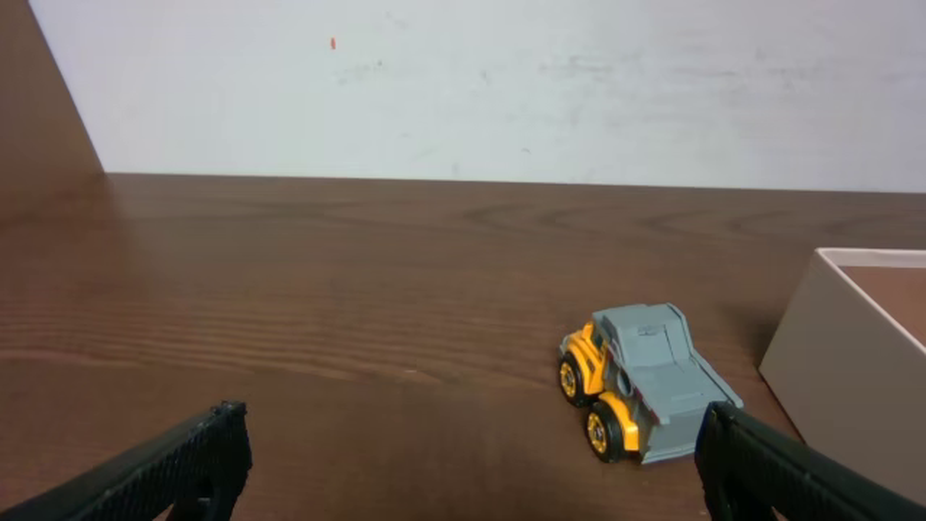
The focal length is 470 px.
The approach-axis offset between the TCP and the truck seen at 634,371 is 0.128 m.
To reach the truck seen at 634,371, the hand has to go right.
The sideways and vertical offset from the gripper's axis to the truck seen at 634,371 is 0.090 m right and 0.090 m down.
